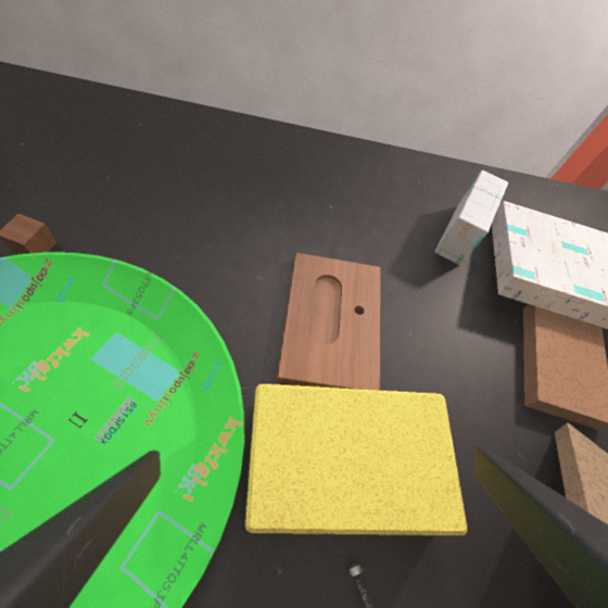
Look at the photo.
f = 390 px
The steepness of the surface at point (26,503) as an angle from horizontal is 0°.
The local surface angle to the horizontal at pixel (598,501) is 35°.
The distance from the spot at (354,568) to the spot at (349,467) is 5.6cm.
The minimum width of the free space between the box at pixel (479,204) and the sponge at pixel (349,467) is 13.9cm.
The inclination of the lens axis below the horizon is 59°.
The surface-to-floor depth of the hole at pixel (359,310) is 0.7cm.
